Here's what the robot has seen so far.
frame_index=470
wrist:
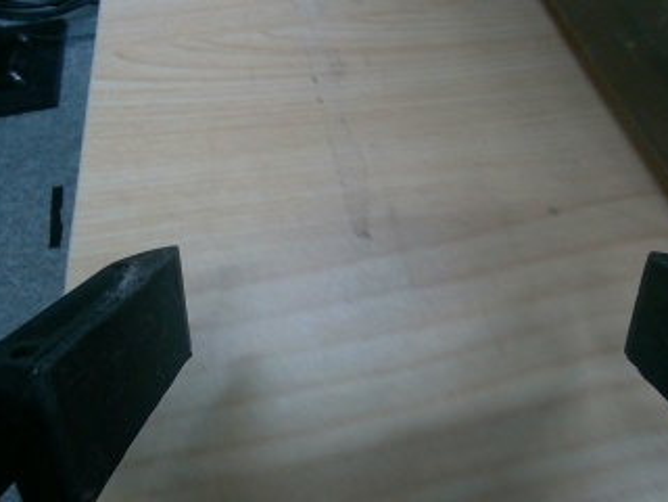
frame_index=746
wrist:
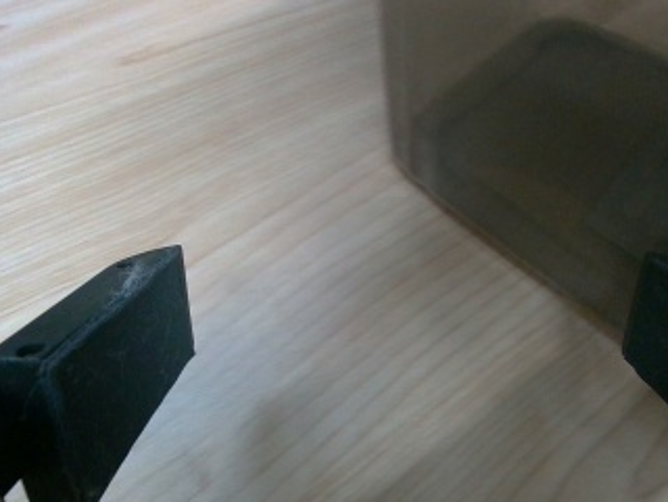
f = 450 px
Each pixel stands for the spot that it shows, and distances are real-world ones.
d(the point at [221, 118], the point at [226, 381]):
10 cm
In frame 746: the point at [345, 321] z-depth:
13 cm
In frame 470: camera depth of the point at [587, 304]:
11 cm
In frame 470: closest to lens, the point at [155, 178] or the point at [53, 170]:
the point at [155, 178]
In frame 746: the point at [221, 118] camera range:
18 cm
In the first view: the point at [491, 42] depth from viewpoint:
16 cm
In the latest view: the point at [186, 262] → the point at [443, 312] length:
8 cm
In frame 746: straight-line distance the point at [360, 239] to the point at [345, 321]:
3 cm
